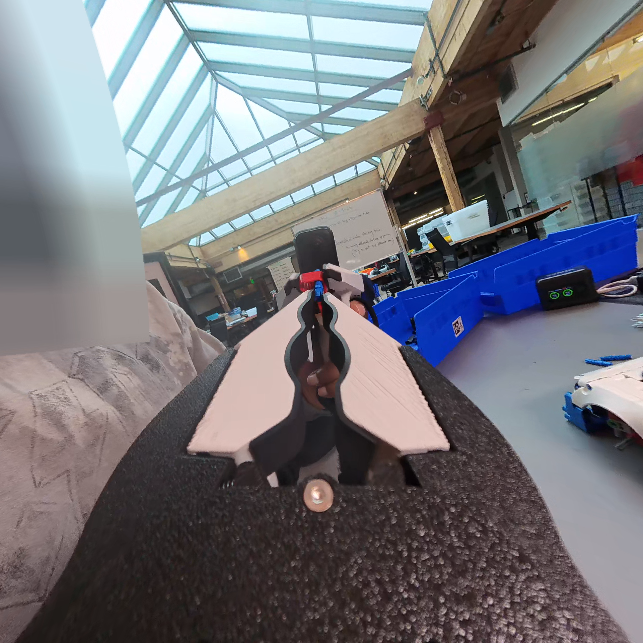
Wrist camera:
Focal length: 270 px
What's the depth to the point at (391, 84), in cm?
Roughly 487.7 cm.
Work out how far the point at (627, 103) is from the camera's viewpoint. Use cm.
Approximately 335.7 cm.
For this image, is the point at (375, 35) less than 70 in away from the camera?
No
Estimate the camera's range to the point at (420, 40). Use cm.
441.5 cm.
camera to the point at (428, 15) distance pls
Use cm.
I'd say 401.4 cm.
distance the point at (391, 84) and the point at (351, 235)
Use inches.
Best guess: 169.8 in.
